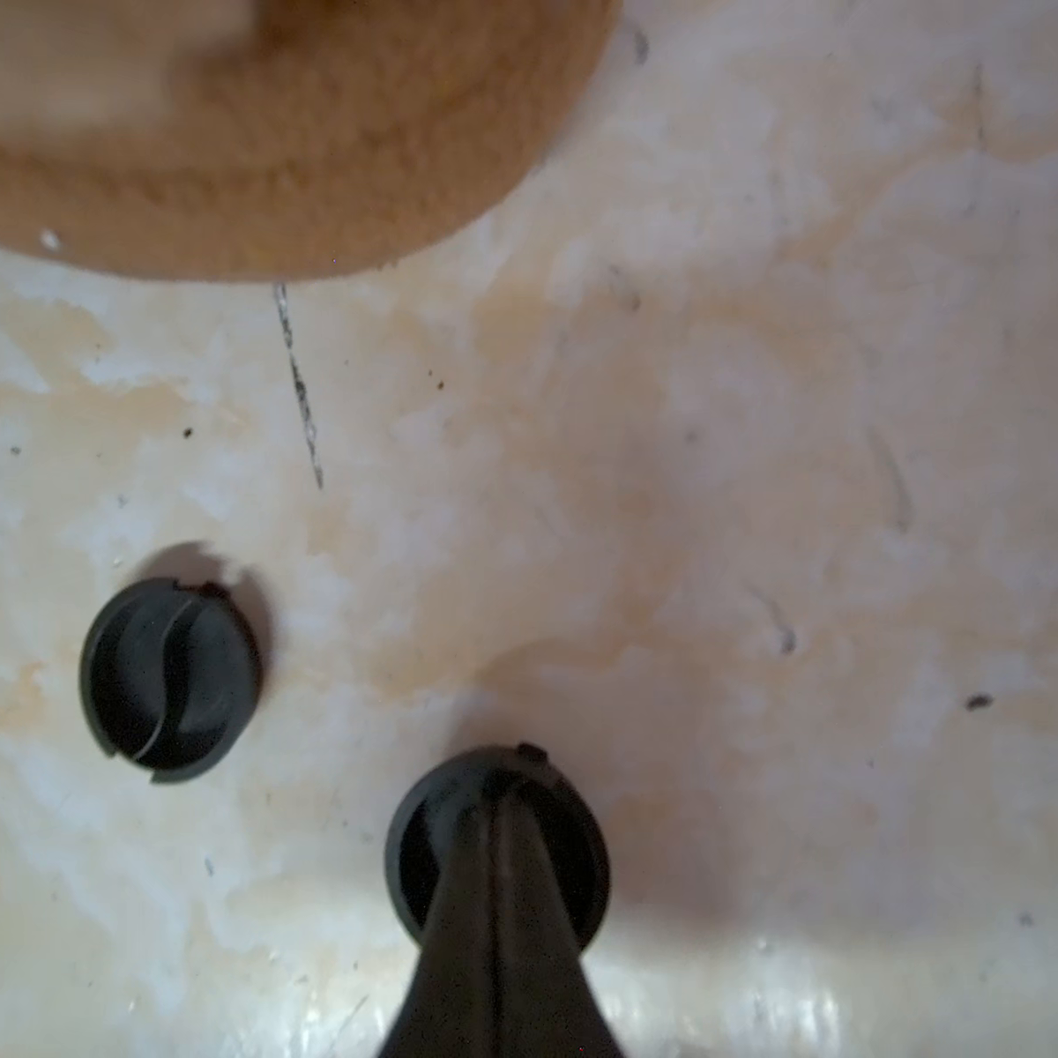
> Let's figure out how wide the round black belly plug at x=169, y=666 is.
Approx. 0.037m
